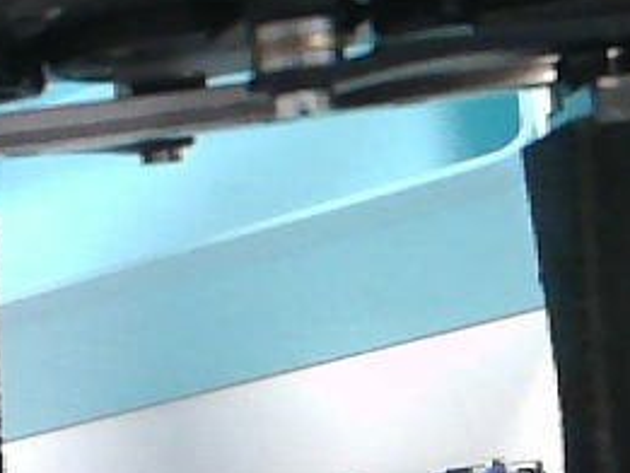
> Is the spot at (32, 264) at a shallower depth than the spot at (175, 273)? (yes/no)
no
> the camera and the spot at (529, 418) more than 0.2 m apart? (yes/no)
yes
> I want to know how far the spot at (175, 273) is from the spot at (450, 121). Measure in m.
0.168 m
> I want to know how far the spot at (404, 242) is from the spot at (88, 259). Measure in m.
0.219 m
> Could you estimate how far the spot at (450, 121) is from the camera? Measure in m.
0.535 m
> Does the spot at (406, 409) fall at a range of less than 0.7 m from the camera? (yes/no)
yes
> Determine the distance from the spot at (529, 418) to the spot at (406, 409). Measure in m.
0.051 m
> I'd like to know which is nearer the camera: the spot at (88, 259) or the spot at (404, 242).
the spot at (404, 242)
